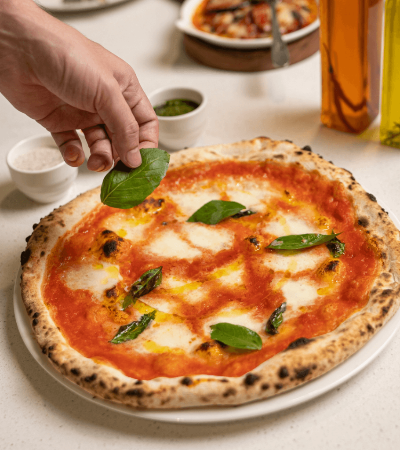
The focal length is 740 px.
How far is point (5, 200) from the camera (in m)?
0.78
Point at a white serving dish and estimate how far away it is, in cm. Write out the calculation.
Position in the image: (41, 178)
Edges: (15, 146), (62, 196)
Size in pixels = sqrt((62 - 15)^2 + (196 - 146)^2) = 69 px
Physical size: about 6.9 cm
Distance = focal length * physical size / size in pixels = 740 * 6.9 / 69 = 74.0 cm
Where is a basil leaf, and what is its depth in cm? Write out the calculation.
Position in the image: (300, 241)
Edges: (265, 247), (340, 233)
Size in pixels = sqrt((340 - 265)^2 + (247 - 233)^2) = 76 px
Physical size: about 6.4 cm
Distance = focal length * physical size / size in pixels = 740 * 6.4 / 76 = 62.3 cm
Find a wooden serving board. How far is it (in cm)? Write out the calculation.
Position in the image: (246, 55)
Edges: (188, 55), (318, 48)
Size in pixels = sqrt((318 - 188)^2 + (55 - 48)^2) = 130 px
Physical size: about 16.7 cm
Distance = focal length * physical size / size in pixels = 740 * 16.7 / 130 = 95.1 cm
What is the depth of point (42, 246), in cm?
64.8
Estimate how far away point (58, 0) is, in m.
1.19
